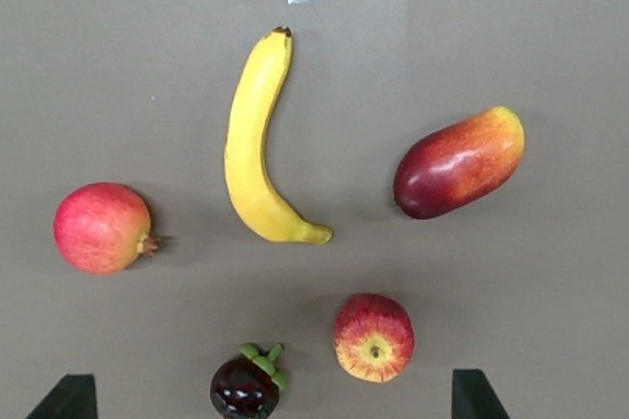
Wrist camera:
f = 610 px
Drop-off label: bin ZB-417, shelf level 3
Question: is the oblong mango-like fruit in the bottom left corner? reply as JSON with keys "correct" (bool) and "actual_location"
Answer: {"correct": false, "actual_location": "upper right"}

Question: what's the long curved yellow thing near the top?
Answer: It's a banana.

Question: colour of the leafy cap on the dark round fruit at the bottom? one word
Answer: Green

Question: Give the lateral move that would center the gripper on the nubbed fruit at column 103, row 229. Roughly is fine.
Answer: Left 16 cm

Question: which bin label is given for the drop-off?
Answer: Bin ZB-417

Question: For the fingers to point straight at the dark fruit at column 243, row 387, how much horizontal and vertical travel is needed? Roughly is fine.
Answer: Left 5 cm; down 16 cm

